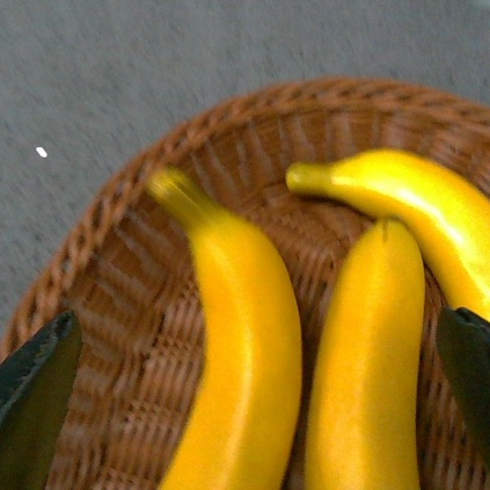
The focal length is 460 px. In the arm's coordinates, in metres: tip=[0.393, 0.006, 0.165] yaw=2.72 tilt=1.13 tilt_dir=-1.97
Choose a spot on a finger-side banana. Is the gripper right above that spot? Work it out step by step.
Finger-side banana: pixel (361, 440)
Spot straight below the gripper: (233, 414)
Gap right in the picture ≈ 0.049 m
Gap up in the picture ≈ -0.009 m
Picture right, in the arm's axes = (cos(yaw), sin(yaw)) = (cos(2.72), sin(2.72)) = (-0.912, 0.409)
Picture up, in the arm's axes = (-sin(yaw), cos(yaw)) = (-0.409, -0.912)
Move = gap right · picture right + gap up · picture up = 0.049 · (-0.912, 0.409) + (-0.009) · (-0.409, -0.912) = (-0.041, 0.028) m
New position = tip + move = (0.393, 0.006) + (-0.041, 0.028) = (0.352, 0.034) m
Length of the move = √((-0.041)² + 0.028²) = 0.050 m
Lined up (within 0.02 m)? 0.050 ≥ 0.02, so no
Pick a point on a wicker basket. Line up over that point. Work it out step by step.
Wicker basket: pixel (119, 269)
Spot straight below the gripper: (233, 414)
Gap right in the picture ≈ -0.051 m
Gap up in the picture ≈ 0.063 m
Picture right, in the arm's axes = (cos(yaw), sin(yaw)) = (cos(2.72), sin(2.72)) = (-0.912, 0.409)
Picture up, in the arm's axes = (-sin(yaw), cos(yaw)) = (-0.409, -0.912)
Move = gap right · picture right + gap up · picture up = -0.051 · (-0.912, 0.409) + 0.063 · (-0.409, -0.912) = (0.021, -0.078) m
New position = tip + move = (0.393, 0.006) + (0.021, -0.078) = (0.414, -0.072) m
Length of the move = √(0.021² + (-0.078)²) = 0.081 m
Already lined up (within 0.02 m)? 0.081 ≥ 0.02, so no
